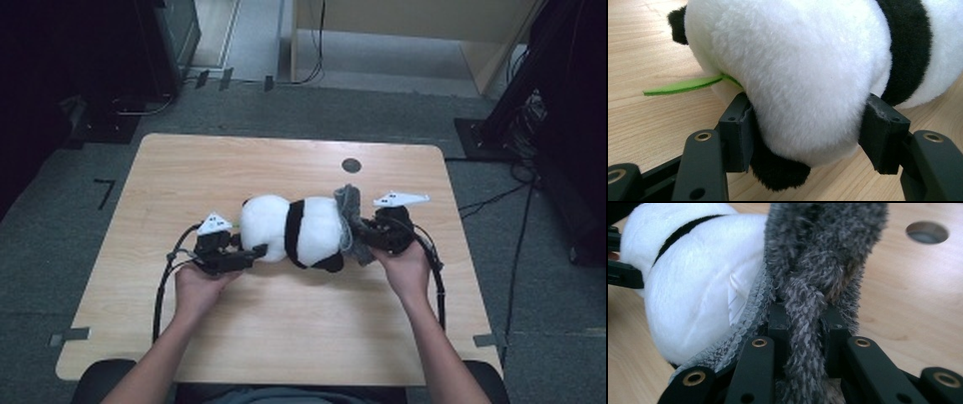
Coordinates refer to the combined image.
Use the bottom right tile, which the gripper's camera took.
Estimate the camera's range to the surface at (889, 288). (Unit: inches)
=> 8.3 inches from the camera.
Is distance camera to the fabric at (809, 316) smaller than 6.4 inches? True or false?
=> True.
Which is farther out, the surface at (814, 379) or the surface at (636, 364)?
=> The surface at (636, 364) is more distant.
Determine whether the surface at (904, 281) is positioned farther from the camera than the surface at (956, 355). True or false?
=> True.
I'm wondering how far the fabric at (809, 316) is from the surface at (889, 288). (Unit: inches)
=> Best guess: 6.8 inches.
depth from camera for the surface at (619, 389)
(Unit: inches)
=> Depth: 7.8 inches.
